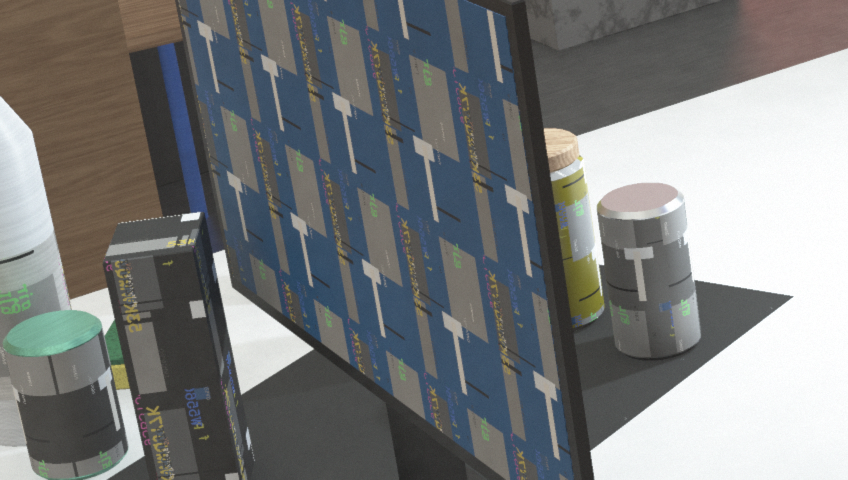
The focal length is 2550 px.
How far is the spot at pixel [237, 352] from me, looking through this camera? -> Around 2.06 m.
Answer this for the image: the can at [66, 395] closer to the camera than the spot at pixel [79, 196]? -> Yes.
Estimate the camera's range to the box at [177, 350]. -> Around 1.76 m.
depth from camera for the spot at pixel [142, 376] -> Around 1.77 m.
Figure out whether the spot at pixel [253, 287] or the spot at pixel [546, 431] is nearer the camera. -> The spot at pixel [546, 431].
What's the range from the camera to the spot at pixel [192, 387]? -> Around 1.77 m.
Does the spot at pixel [79, 435] lie beyond 0.91 m of the camera? -> Yes.
What is the Euclidean distance between the box at [177, 350] and the can at [66, 395]? -> Around 0.14 m.
